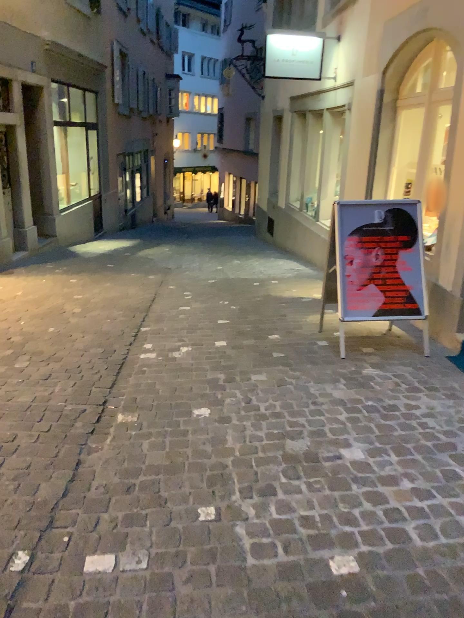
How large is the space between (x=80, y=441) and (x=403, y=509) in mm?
1526

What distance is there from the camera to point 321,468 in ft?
7.52

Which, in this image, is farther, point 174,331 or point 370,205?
point 174,331

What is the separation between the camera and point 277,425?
106 inches

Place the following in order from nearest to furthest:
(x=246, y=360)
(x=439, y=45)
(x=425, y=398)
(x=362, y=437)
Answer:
(x=362, y=437)
(x=425, y=398)
(x=246, y=360)
(x=439, y=45)

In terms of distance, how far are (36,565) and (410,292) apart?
128 inches

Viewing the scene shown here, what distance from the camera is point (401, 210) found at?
379cm

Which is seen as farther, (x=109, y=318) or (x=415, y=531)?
(x=109, y=318)

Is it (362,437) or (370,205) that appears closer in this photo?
(362,437)

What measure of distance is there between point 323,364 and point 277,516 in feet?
5.50

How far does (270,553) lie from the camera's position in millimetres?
1807

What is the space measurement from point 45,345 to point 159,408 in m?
1.40

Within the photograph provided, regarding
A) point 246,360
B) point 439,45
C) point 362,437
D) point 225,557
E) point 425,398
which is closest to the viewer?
point 225,557

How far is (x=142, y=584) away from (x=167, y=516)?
331 mm

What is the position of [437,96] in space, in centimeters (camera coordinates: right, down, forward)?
(172, -172, 429)

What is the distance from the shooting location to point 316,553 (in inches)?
70.9

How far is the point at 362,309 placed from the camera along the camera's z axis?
3.67 metres

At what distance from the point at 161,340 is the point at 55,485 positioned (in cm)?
197

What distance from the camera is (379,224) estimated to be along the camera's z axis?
12.4 feet

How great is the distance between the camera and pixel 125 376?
337cm

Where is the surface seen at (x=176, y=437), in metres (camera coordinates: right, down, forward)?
(-0.28, 0.68, 2.59)

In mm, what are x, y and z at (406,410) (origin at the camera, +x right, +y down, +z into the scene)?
(962, 595, 2822)

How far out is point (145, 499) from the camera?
2098 millimetres
